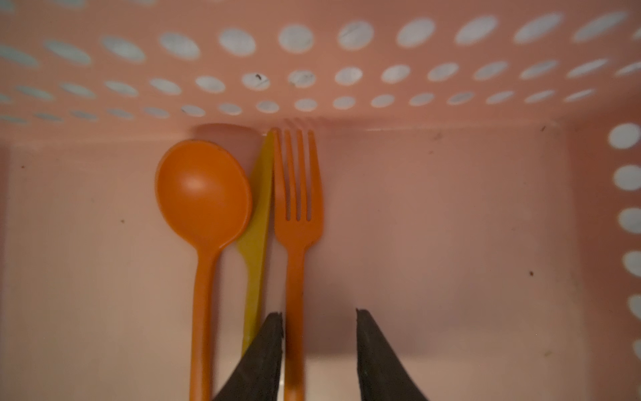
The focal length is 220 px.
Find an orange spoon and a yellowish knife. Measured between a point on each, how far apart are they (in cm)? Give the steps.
Orange spoon: pixel (202, 194), depth ≈ 9.4 cm
Yellowish knife: pixel (258, 208), depth ≈ 9.8 cm
Difference across the image ≈ 2.3 cm
Depth difference = 9.8 - 9.4 = 0.4 cm
Straight-line distance = sqrt(difference across the image^2 + depth difference^2) = sqrt(2.3^2 + 0.4^2) = 2.3 cm
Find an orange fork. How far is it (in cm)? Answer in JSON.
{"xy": [298, 233], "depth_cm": 9.9}
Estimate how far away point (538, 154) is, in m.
0.101
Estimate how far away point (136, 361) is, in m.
0.100
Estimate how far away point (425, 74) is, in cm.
7.4
